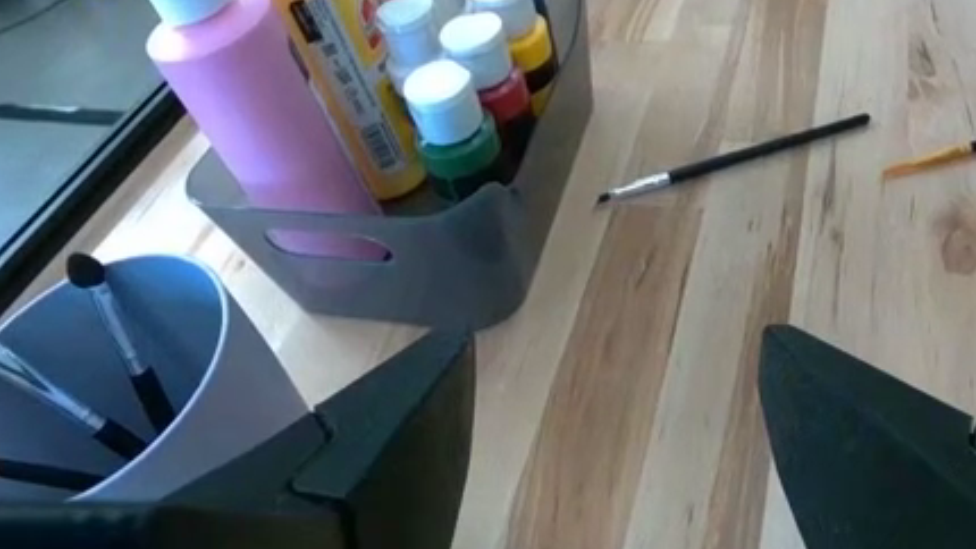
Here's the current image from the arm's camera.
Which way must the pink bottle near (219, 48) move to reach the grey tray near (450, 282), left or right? right
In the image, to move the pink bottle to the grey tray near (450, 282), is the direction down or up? down
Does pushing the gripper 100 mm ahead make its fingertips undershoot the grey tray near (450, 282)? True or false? true
